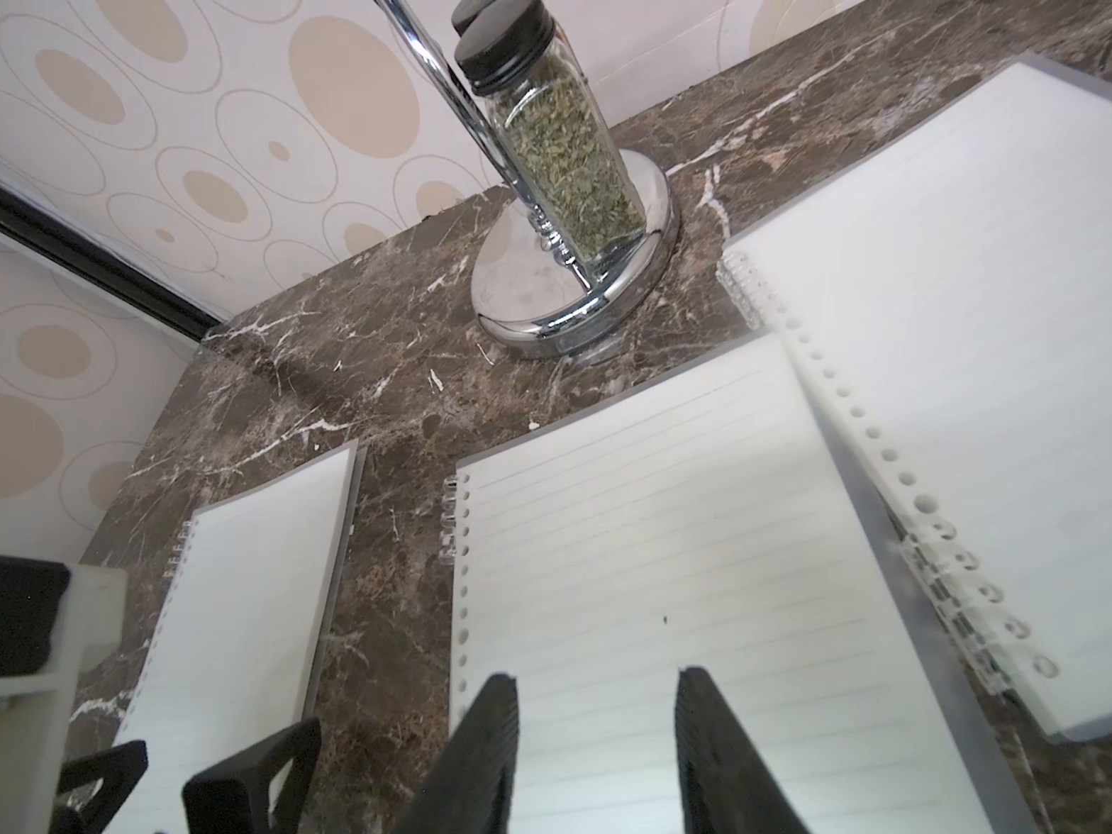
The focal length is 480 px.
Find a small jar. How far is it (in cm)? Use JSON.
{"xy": [520, 66], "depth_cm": 18.8}
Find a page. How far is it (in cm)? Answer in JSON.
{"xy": [1031, 293], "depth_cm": 16.9}
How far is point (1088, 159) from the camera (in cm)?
17.8
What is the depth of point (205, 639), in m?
0.319
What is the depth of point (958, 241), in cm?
19.0
